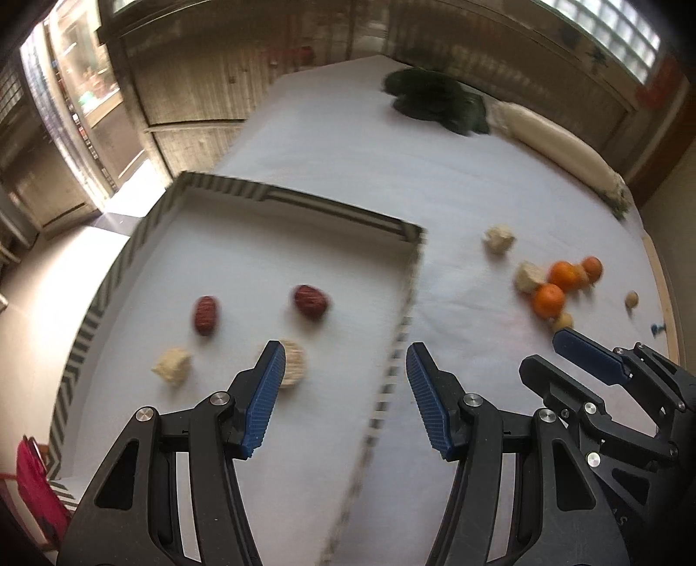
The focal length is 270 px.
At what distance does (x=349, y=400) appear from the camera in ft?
0.526

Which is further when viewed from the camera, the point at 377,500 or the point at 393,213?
the point at 393,213

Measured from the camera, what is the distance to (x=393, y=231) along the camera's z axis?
19.4 centimetres

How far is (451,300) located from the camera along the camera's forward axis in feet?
0.654

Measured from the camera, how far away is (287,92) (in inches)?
13.64

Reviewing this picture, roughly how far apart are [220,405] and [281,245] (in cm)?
15.1

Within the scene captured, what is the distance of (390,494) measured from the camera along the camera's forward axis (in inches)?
5.26

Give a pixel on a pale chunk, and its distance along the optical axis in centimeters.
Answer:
(172,366), 13.6 centimeters

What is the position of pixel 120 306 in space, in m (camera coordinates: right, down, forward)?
(-0.191, 0.019, 0.169)

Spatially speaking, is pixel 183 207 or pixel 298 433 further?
pixel 183 207

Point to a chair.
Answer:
[35, 492]

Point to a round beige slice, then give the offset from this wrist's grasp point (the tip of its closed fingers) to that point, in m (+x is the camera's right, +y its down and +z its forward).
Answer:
[292, 364], offset (-0.030, 0.012, 0.021)

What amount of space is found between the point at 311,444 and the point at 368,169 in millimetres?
252

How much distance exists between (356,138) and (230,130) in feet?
2.028

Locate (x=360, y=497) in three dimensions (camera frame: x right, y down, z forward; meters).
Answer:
(0.010, 0.137, 0.132)

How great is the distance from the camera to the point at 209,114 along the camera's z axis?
0.624m

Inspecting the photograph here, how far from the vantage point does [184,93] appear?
0.550 m

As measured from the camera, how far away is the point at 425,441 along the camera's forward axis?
0.497 feet

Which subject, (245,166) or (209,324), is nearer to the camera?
(209,324)

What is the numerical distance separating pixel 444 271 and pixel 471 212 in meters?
0.086

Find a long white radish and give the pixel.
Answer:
[561, 144]
